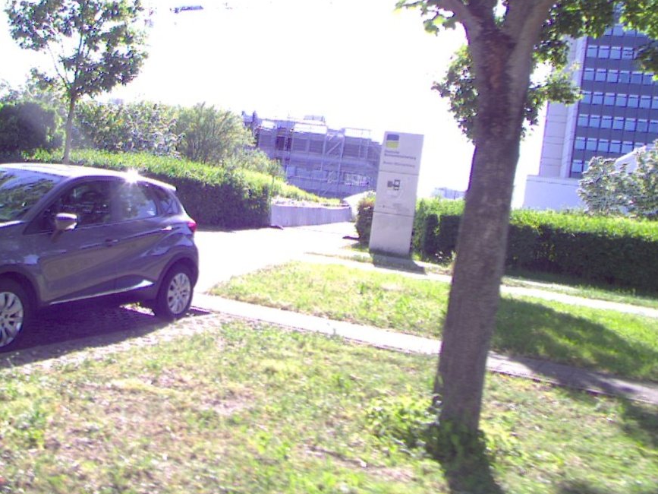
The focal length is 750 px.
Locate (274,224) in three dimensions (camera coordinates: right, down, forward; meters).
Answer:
(-2.06, -0.80, 27.56)

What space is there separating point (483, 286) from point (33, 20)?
613 inches

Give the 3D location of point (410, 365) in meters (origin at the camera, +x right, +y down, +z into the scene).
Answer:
(0.73, 1.06, 7.16)

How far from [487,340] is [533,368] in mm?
2741

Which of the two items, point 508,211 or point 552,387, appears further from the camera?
point 552,387

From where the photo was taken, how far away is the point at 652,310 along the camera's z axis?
1544 cm

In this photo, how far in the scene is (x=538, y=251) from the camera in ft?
81.9

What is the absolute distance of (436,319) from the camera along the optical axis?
9901 millimetres

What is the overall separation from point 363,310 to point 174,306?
279 centimetres

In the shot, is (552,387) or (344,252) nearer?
(552,387)

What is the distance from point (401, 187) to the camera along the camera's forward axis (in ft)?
69.1

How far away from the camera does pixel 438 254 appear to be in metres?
20.8

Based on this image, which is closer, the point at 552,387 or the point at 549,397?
the point at 549,397

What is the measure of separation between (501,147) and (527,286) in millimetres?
12018

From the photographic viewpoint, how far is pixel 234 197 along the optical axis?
22.6 meters

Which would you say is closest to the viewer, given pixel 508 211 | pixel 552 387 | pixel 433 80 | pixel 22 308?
pixel 508 211

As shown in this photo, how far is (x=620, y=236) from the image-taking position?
20075mm

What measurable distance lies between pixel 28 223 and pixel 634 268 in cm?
1705

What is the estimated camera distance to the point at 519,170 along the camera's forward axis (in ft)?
17.0

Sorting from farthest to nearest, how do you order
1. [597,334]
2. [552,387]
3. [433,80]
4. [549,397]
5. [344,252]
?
[344,252]
[433,80]
[597,334]
[552,387]
[549,397]

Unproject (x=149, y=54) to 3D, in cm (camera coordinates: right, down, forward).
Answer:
(-463, -479, 1875)

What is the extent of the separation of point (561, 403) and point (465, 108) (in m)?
9.97

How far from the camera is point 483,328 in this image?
513cm
